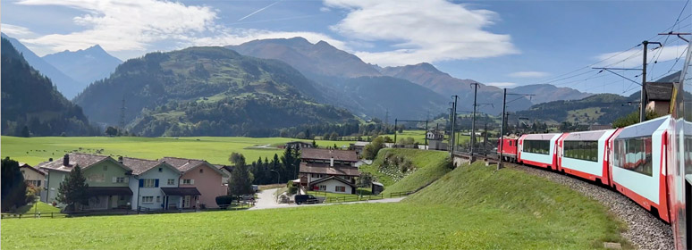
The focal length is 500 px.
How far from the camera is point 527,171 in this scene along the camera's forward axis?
38.8 m

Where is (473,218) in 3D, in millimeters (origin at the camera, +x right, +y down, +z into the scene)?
(6724, 4931, 26359)

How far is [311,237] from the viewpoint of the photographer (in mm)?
19922

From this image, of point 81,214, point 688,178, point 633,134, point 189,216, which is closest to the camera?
point 688,178

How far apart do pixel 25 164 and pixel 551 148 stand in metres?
62.7

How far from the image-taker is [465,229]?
21672 mm

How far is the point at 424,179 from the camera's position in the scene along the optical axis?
61.5m

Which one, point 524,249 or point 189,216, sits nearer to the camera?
point 524,249

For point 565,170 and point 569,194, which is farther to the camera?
point 565,170

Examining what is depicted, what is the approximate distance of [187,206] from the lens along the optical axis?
7106 centimetres

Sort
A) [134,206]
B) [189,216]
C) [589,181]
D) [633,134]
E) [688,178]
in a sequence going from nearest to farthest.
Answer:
1. [688,178]
2. [633,134]
3. [589,181]
4. [189,216]
5. [134,206]

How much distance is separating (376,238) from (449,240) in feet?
9.21

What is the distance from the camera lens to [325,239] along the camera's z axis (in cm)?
1939

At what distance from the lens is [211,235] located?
23.4m

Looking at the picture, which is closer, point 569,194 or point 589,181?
point 569,194

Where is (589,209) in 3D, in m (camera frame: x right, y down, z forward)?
(10.51, 3.64, 21.55)

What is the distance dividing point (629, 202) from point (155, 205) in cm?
6094

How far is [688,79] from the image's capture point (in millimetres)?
4875

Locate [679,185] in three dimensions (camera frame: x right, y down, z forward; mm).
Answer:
(3660, 663, 5488)

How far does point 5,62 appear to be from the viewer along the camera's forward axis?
7438 cm

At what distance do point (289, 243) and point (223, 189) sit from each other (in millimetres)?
62116

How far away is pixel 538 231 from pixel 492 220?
5.15m

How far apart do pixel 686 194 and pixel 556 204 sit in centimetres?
2162
